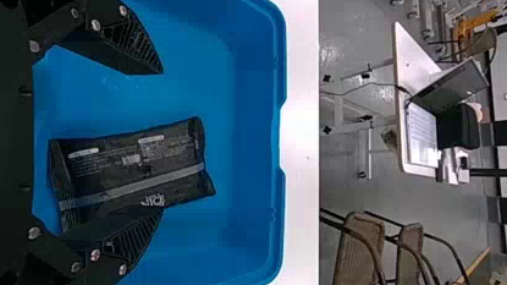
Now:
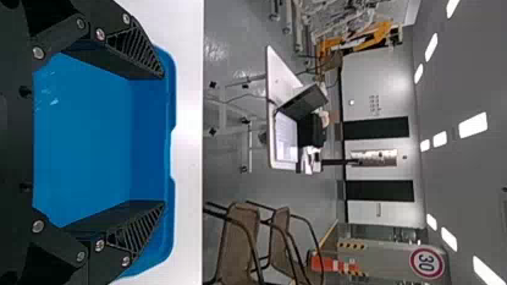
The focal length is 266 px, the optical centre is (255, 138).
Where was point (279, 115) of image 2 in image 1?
[412, 106]
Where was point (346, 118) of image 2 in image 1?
[499, 116]
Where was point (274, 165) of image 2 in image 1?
[407, 169]
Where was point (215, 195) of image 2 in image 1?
[328, 202]
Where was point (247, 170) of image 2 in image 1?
[366, 176]
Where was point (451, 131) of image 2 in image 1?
out of view
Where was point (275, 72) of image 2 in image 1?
[406, 54]
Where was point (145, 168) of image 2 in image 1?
[249, 154]
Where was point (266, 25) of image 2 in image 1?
[387, 11]
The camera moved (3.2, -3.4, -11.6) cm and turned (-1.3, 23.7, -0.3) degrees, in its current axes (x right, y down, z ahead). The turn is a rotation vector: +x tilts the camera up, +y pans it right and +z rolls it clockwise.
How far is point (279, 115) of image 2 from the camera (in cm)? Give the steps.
In image 1: (412, 106)
Lens distortion: small
Corrected for the turn = (412, 106) rotated by (1.3, -23.7, 0.3) degrees = (287, 105)
Shift in y = 105 - 115 = -10 px
Pixels from centre = 105 - 138 = -33 px
Depth = (focal length * move down - pixels from centre * move ahead) / shift = (266 * (-3.4) - (-33) * (-11.6)) / (-10) = (-904.4 - 382.8) / (-10) = -1287.2 / (-10) = 128.7 cm
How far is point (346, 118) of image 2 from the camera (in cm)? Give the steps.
In image 1: (499, 116)
Lens distortion: small
Corrected for the turn = (499, 116) rotated by (1.3, -23.7, 0.3) degrees = (346, 116)
Shift in y = 116 - 118 = -2 px, too small to triangulate
Depth ~ 775.6 cm
